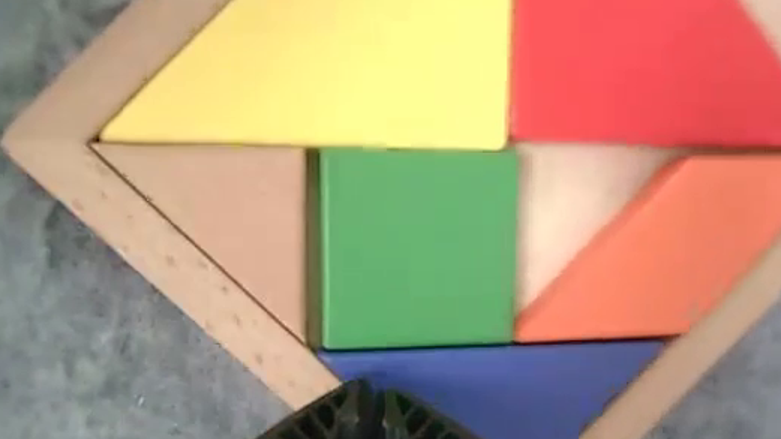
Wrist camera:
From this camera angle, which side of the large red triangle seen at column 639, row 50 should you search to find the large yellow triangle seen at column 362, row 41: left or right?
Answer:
left
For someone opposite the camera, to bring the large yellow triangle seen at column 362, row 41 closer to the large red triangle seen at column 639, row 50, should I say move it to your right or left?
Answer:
left
